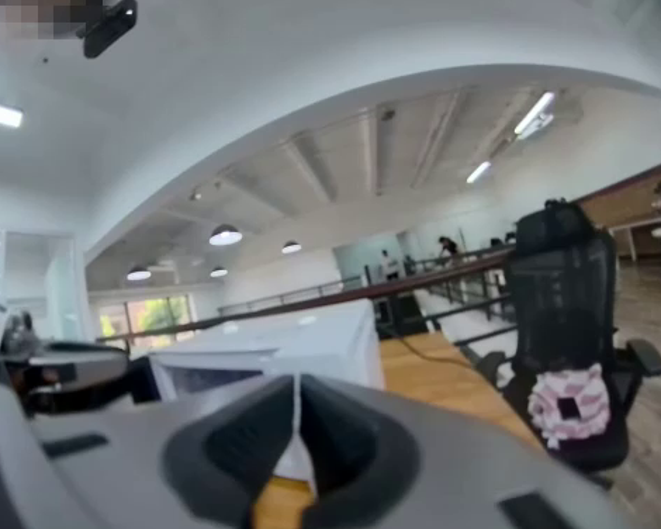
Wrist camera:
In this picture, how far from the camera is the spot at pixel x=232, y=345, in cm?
28.8
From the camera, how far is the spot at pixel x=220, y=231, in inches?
119.6
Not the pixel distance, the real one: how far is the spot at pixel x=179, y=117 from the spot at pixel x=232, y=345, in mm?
2138
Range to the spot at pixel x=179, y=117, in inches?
53.7
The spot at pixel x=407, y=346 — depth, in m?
0.759
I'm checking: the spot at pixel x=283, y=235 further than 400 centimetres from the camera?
Yes.
